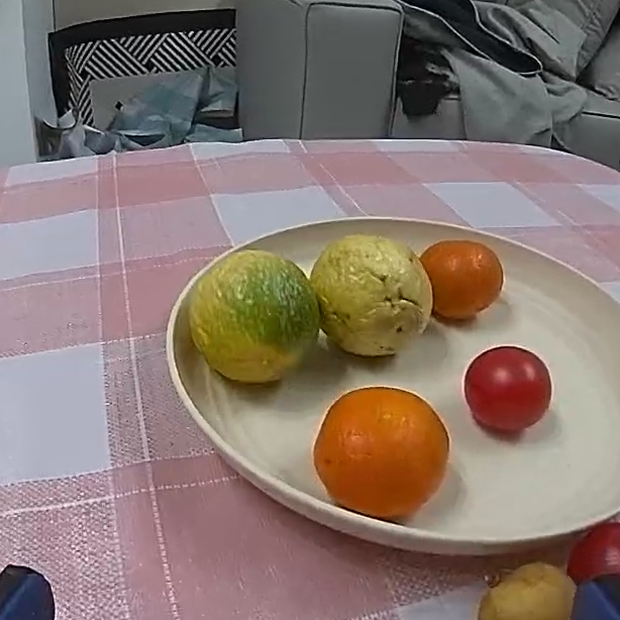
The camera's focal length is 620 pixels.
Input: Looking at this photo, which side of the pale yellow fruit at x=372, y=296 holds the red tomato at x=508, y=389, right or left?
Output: right
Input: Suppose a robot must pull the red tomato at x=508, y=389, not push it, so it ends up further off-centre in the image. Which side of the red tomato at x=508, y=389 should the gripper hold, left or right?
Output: right
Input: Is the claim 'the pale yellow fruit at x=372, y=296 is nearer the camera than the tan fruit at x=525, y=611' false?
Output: yes
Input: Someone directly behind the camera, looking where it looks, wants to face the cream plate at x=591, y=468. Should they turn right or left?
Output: right
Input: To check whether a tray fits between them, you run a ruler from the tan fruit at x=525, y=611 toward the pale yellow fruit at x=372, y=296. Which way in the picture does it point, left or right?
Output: left
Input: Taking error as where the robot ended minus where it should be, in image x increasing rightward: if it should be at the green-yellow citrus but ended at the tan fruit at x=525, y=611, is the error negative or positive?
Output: positive
